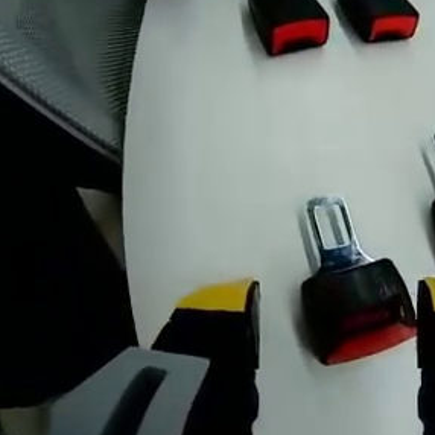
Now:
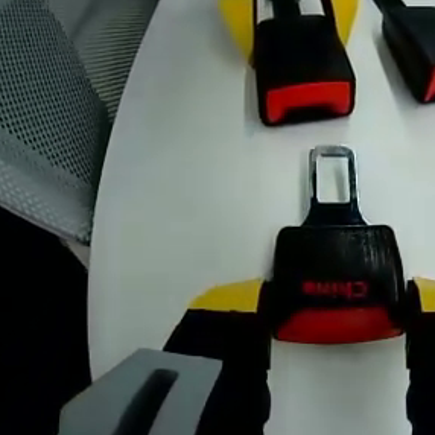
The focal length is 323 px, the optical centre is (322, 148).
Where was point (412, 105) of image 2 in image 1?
[360, 44]
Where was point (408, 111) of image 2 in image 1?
[357, 47]
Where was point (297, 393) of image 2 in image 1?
[297, 229]
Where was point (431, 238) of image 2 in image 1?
[378, 125]
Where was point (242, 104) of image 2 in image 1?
[238, 42]
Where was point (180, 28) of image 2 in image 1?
out of view
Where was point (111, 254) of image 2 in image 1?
[144, 148]
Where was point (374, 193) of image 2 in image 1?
[337, 97]
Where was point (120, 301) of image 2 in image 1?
[154, 181]
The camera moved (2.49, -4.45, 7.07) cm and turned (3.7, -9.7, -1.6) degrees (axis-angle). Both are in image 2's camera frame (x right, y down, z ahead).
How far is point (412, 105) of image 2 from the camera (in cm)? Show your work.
Same point in image 1: (360, 44)
Lens distortion: too large to triangulate
Depth by eye ≈ 19.2 cm
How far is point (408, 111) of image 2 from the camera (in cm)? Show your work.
Same point in image 1: (357, 47)
Lens distortion: too large to triangulate
Depth by eye ≈ 19.0 cm
